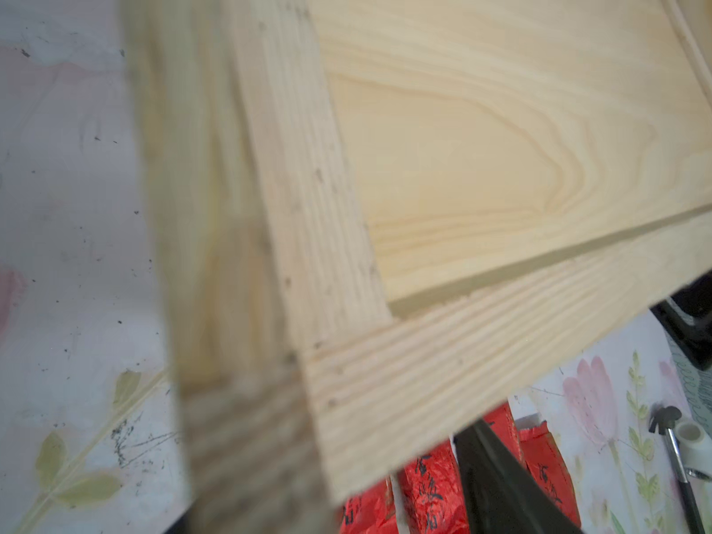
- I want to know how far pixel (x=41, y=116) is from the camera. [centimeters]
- 21.8 centimeters
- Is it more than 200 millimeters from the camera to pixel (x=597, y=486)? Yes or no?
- yes
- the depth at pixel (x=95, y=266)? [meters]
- 0.212 meters
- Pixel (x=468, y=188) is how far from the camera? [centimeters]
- 6.6 centimeters
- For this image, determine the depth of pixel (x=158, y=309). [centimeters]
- 22.0 centimeters
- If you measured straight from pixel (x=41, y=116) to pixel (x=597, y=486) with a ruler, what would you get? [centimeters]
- 62.8 centimeters
